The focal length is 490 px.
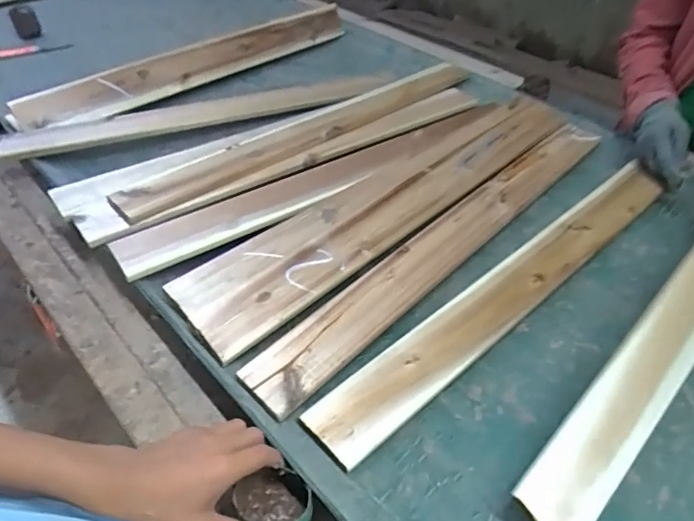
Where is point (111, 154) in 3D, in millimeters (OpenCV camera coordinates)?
(-403, -181, 838)

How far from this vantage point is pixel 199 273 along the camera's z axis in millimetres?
592

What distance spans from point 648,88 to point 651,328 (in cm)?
50.7

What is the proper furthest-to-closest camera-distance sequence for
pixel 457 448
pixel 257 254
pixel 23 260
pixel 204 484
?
pixel 23 260, pixel 257 254, pixel 457 448, pixel 204 484

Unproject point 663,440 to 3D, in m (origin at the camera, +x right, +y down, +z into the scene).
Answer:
(0.314, 0.179, 0.485)

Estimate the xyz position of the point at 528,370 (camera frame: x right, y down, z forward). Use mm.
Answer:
(202, 122, 545)

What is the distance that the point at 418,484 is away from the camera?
1.485ft

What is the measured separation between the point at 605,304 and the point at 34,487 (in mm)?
618

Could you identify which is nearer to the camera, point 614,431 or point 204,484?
point 204,484

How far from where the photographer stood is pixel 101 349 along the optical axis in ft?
1.894

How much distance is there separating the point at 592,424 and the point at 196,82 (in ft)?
3.066

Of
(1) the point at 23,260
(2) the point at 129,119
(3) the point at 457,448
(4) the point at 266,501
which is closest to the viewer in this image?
(4) the point at 266,501

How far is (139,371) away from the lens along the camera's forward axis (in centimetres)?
55.2

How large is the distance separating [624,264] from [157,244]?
61.9cm

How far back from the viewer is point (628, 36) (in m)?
0.873

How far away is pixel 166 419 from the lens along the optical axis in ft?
1.692

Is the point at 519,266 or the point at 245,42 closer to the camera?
the point at 519,266

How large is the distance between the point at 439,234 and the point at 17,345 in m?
1.518

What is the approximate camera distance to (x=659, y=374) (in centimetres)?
47.2

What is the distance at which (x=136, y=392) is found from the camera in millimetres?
536

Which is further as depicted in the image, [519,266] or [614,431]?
[519,266]

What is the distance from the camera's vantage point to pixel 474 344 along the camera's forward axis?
533mm

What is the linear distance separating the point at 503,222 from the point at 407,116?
303 mm
